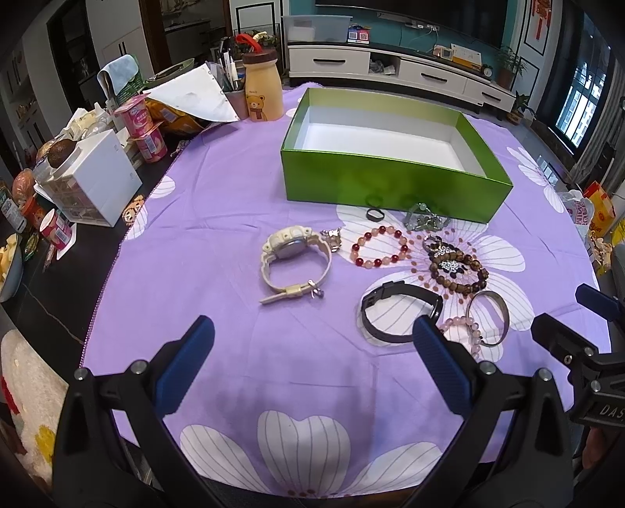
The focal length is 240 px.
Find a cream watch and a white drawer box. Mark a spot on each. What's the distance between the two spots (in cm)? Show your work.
Cream watch: pixel (289, 242), depth ≈ 21.3 cm
White drawer box: pixel (304, 59), depth ≈ 138.2 cm
Difference across the image ≈ 140.2 cm
Depth difference = 138.2 - 21.3 = 116.9 cm
Distance = sqrt(difference across the image^2 + depth difference^2) = sqrt(140.2^2 + 116.9^2) = 182.5 cm
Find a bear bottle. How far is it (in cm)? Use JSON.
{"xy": [263, 85], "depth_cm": 34.9}
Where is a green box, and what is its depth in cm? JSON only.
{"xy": [352, 147], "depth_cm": 35.1}
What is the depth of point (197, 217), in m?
0.275
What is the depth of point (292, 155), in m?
0.230
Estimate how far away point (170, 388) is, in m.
0.062
